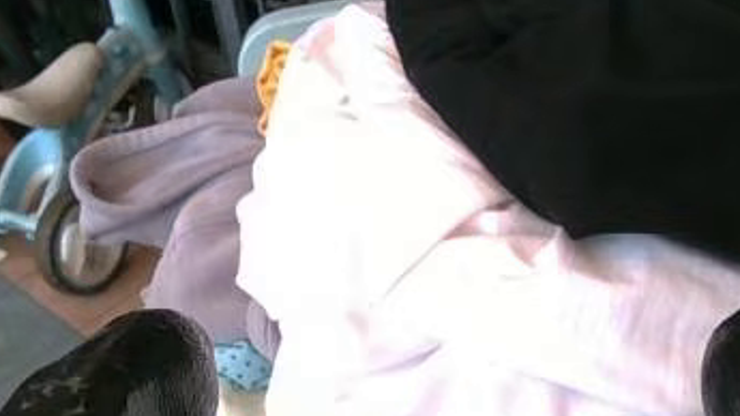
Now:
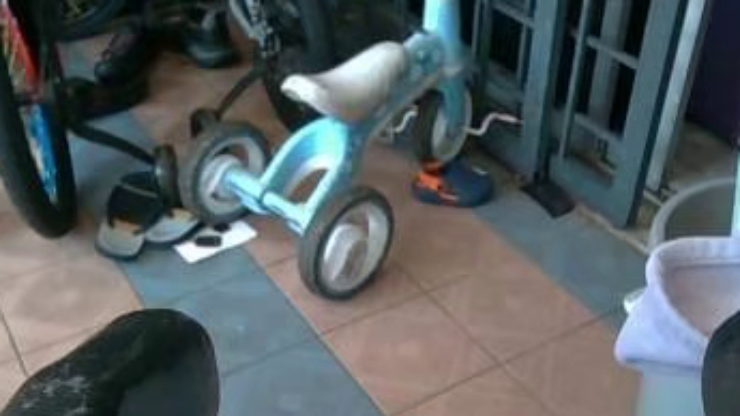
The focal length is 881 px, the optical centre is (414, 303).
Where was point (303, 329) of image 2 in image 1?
[63, 328]
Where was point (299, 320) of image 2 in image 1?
[57, 322]
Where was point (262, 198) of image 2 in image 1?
out of view
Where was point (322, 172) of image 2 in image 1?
[49, 179]
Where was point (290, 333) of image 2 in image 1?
[49, 335]
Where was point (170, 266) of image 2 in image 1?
out of view
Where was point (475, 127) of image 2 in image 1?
hidden
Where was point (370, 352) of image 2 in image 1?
hidden
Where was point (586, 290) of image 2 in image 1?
hidden
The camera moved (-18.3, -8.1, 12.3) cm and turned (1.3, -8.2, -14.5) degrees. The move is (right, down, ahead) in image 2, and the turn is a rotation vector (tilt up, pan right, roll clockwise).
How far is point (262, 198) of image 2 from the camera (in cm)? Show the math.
Same point in image 1: out of view, so can't triangulate
Depth ≈ 138.0 cm
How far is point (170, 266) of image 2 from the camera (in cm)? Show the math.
Same point in image 1: out of view, so can't triangulate
Depth ≈ 139.5 cm
